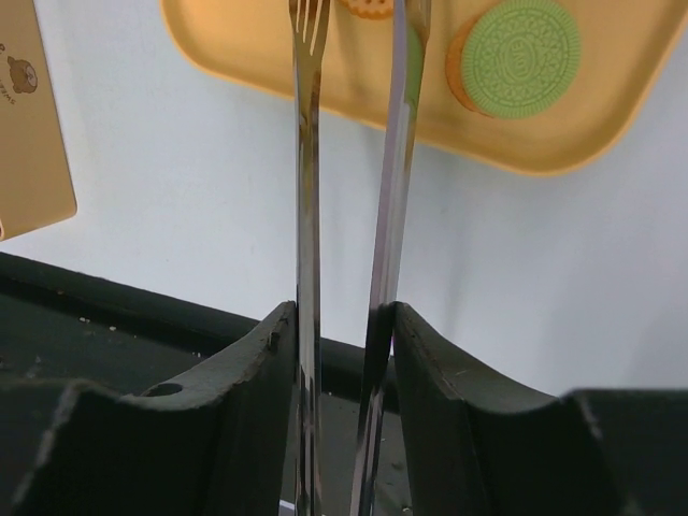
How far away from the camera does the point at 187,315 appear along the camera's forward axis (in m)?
0.301

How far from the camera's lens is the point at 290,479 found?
0.317 metres

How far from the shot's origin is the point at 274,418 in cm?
9.6

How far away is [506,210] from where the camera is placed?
20.2 centimetres

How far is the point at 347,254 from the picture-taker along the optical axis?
0.779 ft

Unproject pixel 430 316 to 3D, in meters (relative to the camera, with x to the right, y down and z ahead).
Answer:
(0.046, 0.031, 0.237)

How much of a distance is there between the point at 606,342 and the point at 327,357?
161 millimetres

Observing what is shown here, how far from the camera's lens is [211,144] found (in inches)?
9.36

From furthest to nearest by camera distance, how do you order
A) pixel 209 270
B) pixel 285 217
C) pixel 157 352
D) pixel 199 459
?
pixel 157 352 > pixel 209 270 > pixel 285 217 > pixel 199 459

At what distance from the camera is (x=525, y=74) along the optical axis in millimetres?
163

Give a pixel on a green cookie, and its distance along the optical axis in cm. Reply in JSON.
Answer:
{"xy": [521, 55], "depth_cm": 16.1}

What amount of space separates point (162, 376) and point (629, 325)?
31.2 centimetres

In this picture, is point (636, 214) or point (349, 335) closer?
point (636, 214)

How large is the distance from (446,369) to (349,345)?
18.2cm

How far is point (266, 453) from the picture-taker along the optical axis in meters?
0.087

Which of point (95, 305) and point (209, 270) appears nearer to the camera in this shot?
point (209, 270)

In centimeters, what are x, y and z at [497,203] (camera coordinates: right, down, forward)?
(7.2, -2.8, 20.2)

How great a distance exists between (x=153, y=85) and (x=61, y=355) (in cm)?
25.3
